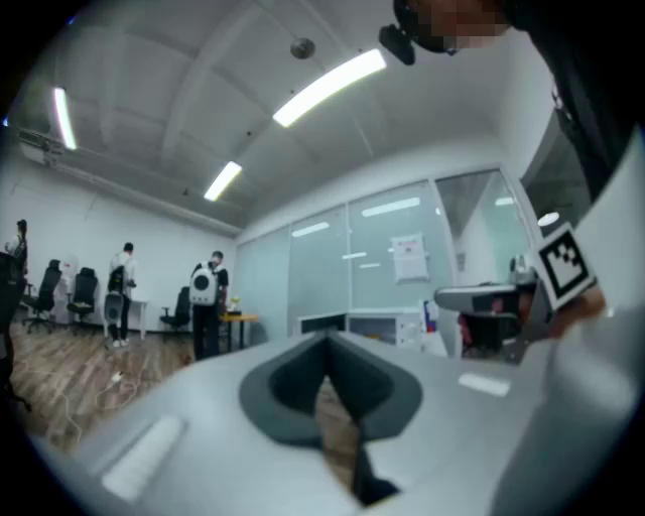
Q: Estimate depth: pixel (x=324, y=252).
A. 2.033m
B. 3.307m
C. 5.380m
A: A. 2.033m
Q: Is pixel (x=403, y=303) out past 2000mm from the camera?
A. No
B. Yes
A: A. No
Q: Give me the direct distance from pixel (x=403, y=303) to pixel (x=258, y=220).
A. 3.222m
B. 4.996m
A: A. 3.222m
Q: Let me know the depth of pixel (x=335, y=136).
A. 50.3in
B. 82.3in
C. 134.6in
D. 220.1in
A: B. 82.3in
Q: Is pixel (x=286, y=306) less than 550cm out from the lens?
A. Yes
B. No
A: A. Yes
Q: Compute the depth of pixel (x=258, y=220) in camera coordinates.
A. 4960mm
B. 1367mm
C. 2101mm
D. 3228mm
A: D. 3228mm
